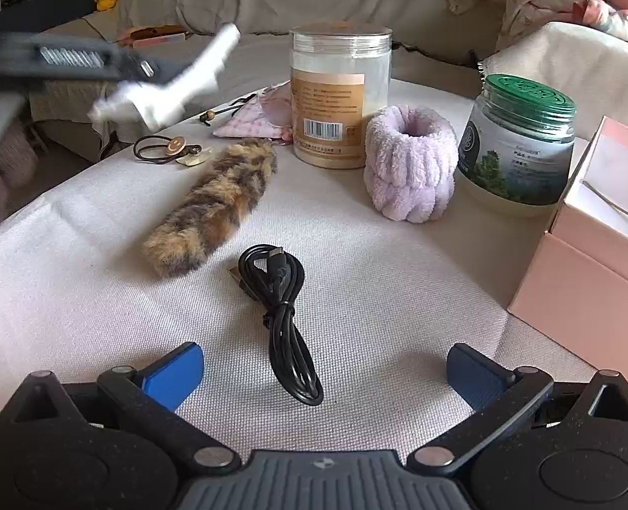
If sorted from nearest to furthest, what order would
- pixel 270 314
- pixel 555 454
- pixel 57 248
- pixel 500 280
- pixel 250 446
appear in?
pixel 555 454 < pixel 250 446 < pixel 270 314 < pixel 500 280 < pixel 57 248

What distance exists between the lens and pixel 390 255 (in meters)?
0.203

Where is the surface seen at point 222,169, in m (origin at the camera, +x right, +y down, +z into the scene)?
(-0.057, -0.054, 0.225)

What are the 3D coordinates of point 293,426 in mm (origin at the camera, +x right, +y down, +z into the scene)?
(-8, 66, 133)

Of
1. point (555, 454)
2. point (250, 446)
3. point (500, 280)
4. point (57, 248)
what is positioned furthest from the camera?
point (57, 248)

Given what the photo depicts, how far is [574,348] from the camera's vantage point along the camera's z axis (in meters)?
0.145

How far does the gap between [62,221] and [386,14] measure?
1028 mm

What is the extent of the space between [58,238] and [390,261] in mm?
225

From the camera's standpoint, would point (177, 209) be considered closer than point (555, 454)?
No

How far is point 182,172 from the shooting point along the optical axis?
10.97 inches

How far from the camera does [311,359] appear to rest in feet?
0.482

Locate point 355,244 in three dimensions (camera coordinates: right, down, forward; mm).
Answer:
(23, -6, 210)

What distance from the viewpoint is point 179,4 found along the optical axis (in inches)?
52.60

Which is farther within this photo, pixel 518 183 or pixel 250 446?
pixel 518 183

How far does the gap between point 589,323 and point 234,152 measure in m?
0.229

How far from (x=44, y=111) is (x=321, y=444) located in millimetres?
1824

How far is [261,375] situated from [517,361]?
4.52 inches

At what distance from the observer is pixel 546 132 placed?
185 millimetres

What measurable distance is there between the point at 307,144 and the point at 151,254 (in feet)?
0.484

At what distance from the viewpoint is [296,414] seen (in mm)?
137

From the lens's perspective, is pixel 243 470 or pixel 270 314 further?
pixel 270 314

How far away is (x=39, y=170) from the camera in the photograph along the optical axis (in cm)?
139.7

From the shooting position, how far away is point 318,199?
0.243m
